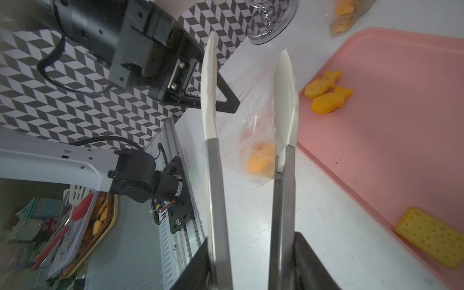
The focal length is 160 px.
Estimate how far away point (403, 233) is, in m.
0.166
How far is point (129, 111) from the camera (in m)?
0.543
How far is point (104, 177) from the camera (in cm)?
27.6
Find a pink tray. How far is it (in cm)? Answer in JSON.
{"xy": [387, 144], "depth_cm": 20.7}
